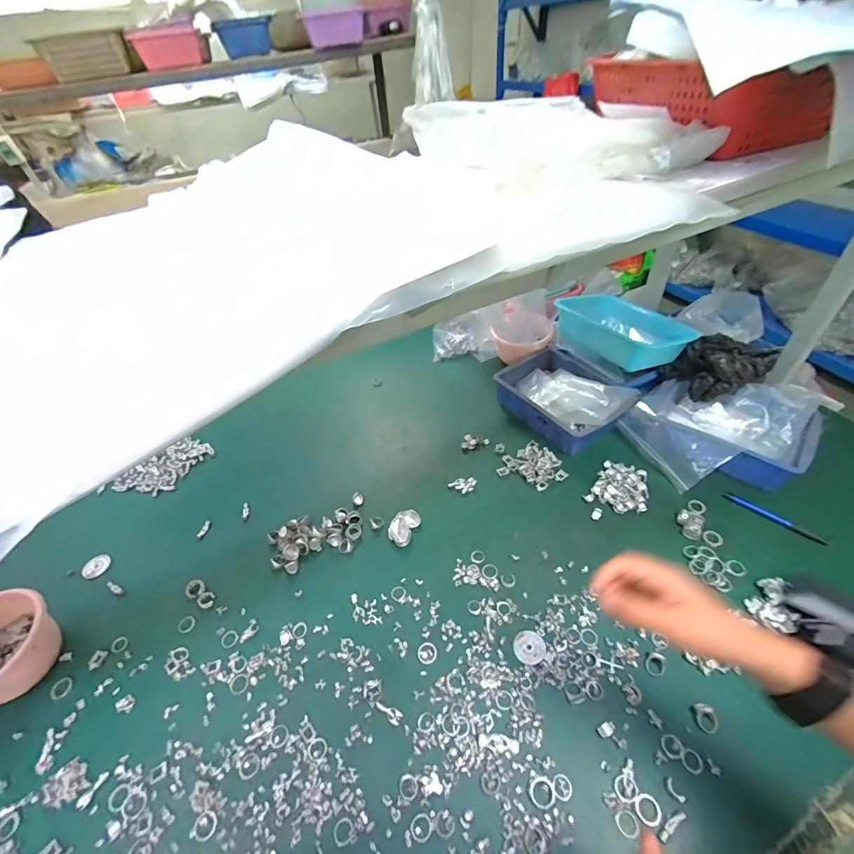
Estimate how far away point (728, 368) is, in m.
0.742
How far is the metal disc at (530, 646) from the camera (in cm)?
55.3
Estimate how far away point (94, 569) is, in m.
0.699
